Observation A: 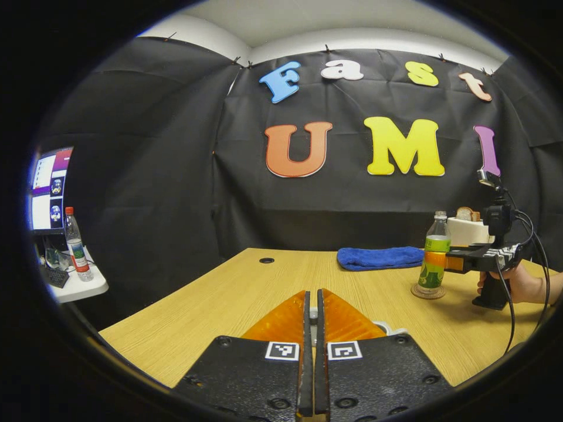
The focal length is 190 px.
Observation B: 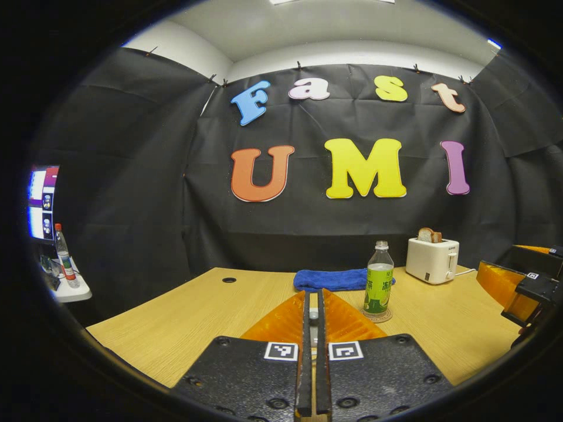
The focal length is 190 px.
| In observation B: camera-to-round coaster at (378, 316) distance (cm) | 30.8 |
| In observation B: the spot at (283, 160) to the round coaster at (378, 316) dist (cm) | 74.1 |
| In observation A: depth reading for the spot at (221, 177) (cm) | 88.4 |
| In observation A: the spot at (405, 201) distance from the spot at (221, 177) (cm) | 83.2 |
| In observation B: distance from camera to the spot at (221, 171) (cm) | 87.5 |
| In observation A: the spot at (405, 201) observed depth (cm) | 59.8 |
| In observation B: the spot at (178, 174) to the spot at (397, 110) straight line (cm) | 115.4 |
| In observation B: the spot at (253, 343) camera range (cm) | 6.7 |
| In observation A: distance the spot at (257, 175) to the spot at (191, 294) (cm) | 61.2 |
